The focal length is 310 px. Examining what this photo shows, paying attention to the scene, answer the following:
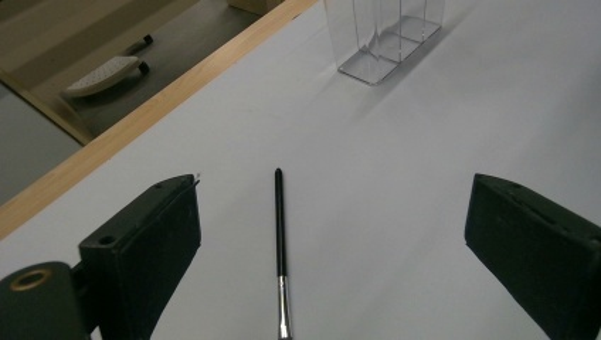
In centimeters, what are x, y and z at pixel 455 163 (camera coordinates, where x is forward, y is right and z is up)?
(25.0, 12.6, 0.5)

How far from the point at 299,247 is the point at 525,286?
178mm

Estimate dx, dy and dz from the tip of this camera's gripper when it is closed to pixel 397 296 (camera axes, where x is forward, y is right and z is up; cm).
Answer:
(9.0, 5.4, -7.7)

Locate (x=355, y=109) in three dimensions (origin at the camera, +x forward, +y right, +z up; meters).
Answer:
(0.314, 0.055, 0.061)

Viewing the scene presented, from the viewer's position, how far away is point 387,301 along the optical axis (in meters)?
0.203

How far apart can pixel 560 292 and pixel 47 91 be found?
149.8 centimetres

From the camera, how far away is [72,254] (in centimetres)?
29.3

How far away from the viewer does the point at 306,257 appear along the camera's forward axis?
9.26 inches

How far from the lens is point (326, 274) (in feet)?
0.735

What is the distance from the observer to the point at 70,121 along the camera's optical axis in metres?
1.284

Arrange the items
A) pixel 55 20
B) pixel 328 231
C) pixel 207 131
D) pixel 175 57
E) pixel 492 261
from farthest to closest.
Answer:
pixel 175 57 > pixel 55 20 > pixel 207 131 > pixel 328 231 > pixel 492 261

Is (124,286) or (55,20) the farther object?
(55,20)

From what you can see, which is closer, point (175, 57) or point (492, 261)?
point (492, 261)

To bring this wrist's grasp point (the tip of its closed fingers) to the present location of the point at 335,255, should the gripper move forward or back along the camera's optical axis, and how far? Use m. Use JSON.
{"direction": "forward", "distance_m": 0.117}

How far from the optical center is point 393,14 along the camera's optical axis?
28.5 centimetres

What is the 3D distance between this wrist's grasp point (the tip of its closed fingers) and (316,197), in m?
0.151

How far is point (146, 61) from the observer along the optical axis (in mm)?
1786

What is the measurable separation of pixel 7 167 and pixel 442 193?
4.863 ft

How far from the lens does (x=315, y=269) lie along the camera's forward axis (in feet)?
0.747

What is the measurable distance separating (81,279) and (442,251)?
0.695 feet

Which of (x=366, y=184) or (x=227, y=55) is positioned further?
(x=227, y=55)

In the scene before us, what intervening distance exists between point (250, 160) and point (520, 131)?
9.47 inches

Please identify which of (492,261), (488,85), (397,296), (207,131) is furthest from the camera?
(207,131)

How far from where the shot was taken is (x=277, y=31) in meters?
0.440

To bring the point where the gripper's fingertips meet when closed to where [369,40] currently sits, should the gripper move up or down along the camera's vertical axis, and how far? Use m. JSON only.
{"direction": "up", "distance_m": 0.131}

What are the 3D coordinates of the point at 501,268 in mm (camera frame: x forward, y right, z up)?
(84, 55, -27)
